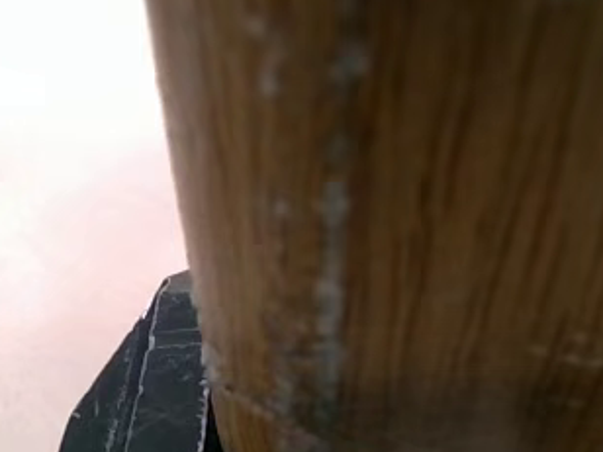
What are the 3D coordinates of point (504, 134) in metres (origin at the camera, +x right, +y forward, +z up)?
(0.013, 0.051, 0.006)

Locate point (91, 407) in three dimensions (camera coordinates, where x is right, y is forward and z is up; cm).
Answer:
(-2.0, 7.3, -1.8)

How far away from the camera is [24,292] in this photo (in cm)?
23.2

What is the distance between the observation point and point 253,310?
0.207ft

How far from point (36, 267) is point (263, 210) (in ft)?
0.653

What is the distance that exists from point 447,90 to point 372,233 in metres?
0.012

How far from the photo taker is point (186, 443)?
0.067m

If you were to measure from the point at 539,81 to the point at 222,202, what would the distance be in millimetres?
24

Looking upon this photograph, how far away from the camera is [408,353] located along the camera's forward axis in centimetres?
6.4

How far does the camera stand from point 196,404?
70 millimetres

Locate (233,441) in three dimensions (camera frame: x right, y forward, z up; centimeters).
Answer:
(-0.6, 7.0, -2.0)

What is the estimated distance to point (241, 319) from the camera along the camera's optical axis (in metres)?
0.065

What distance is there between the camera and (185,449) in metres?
0.067

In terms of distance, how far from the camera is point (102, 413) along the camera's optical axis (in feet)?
0.235

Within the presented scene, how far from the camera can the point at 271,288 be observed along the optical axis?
61mm

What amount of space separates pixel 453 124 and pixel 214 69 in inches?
0.63
